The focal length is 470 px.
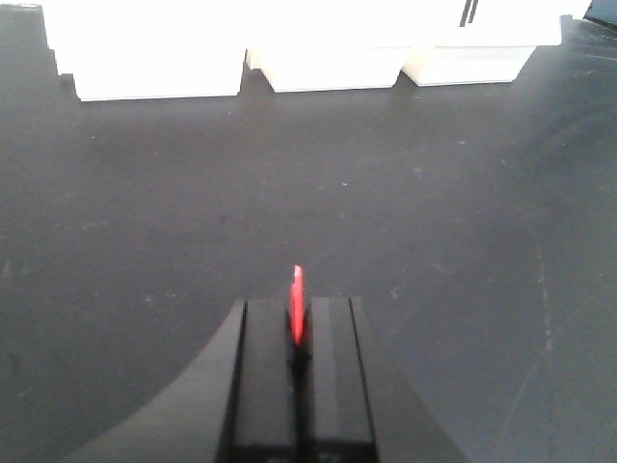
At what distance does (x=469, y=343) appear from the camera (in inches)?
9.96

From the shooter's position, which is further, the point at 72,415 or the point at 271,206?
the point at 271,206

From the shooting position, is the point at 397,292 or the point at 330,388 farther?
the point at 397,292

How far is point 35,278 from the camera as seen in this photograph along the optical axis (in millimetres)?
243

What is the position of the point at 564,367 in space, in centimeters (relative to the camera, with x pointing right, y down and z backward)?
(13.9, 8.2, -25.1)

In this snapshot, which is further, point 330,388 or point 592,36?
point 592,36

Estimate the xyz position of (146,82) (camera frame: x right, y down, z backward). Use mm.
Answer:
(-118, -100, -373)

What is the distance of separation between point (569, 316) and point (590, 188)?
0.16m

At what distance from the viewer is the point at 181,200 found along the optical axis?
0.30m

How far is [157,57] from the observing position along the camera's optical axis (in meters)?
0.36

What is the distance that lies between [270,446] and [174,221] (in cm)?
23.0

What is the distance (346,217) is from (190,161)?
117mm

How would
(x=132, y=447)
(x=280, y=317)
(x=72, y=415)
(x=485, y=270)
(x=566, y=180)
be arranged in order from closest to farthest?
(x=132, y=447) < (x=280, y=317) < (x=72, y=415) < (x=485, y=270) < (x=566, y=180)

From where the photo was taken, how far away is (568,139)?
0.45 m

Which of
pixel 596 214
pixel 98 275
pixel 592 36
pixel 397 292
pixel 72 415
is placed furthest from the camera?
pixel 592 36

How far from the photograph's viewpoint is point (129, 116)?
36.6 centimetres

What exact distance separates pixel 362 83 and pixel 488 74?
148 millimetres

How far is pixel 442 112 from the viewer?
44.8 centimetres

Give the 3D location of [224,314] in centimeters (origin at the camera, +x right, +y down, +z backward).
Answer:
(-3.8, 5.3, -24.4)

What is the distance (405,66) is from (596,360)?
1.099ft

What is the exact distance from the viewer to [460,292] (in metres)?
0.28

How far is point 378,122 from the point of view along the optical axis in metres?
0.42

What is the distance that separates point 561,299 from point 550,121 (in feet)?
0.80
